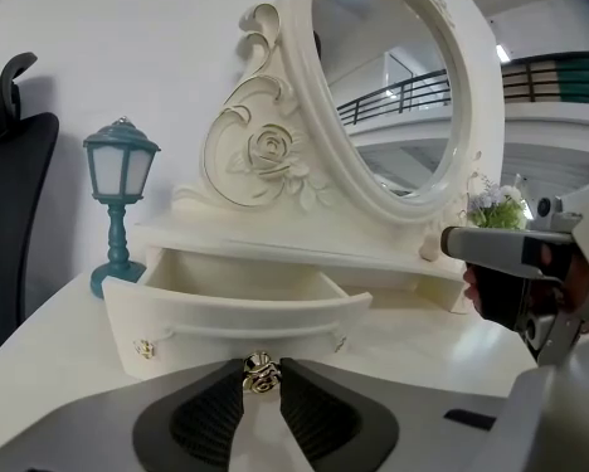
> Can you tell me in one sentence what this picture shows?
A gripper is at the open drawer of an ornate cream dressing table with an oval mirror, a teal lantern-style lamp and some flowers, while part of a black chair shows at the left.
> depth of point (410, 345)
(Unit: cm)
It's roughly 21.6 centimetres from the lens.
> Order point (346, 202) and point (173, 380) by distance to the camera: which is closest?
Looks like point (173, 380).
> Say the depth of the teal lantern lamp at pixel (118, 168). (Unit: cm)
I'd estimate 12.5 centimetres.
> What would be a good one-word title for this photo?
Vanity
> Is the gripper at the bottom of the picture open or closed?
It is nearly closed, with its jaws slightly apart and a shiny gold knob between their tips.
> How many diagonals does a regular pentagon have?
A regular pentagon has five diagonals.
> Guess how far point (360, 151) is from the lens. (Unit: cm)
The depth is 32.2 centimetres.
